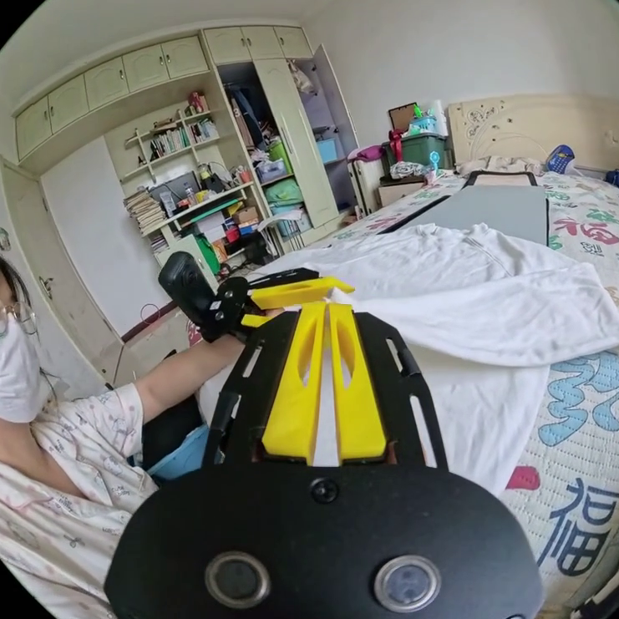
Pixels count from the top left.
Which is closer: pixel (393, 186), pixel (129, 239)?
pixel (393, 186)
Work out how far pixel (174, 148) is from the camera's viewpoint. Give it in m.
2.52 metres
How far does pixel (393, 186) sit from pixel (420, 202)? Give it in m.
1.17 metres
Pixel (360, 103) from pixel (161, 428), distance? Give it in m.
4.03 metres
Pixel (129, 239) is how far from pixel (174, 148)? Give it in m.
1.38 metres
Is pixel (360, 103) further away from the camera than pixel (212, 367)? True or false?
true
